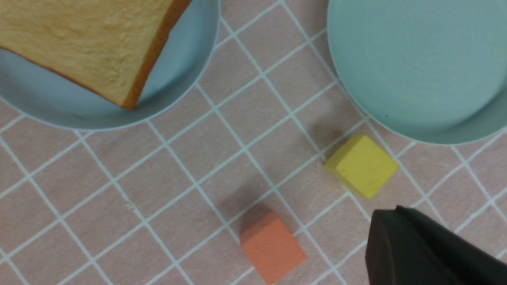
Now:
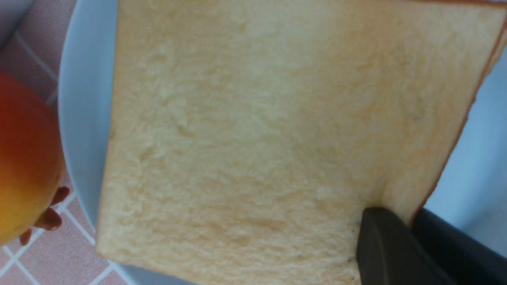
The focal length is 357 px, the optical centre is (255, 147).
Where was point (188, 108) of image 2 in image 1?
out of view
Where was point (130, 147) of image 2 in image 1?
out of view
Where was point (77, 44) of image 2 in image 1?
out of view
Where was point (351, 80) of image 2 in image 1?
out of view
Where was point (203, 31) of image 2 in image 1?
out of view
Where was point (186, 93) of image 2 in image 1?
out of view
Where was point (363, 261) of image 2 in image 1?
on the gripper
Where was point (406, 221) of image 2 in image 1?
on the gripper
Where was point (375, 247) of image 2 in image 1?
on the gripper
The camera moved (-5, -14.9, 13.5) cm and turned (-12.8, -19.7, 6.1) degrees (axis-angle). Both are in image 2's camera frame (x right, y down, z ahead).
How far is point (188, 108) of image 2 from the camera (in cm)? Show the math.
Same point in image 1: out of view, so can't triangulate
Depth ≈ 11.3 cm
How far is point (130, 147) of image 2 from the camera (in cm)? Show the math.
Same point in image 1: out of view, so can't triangulate
Depth ≈ 11.6 cm
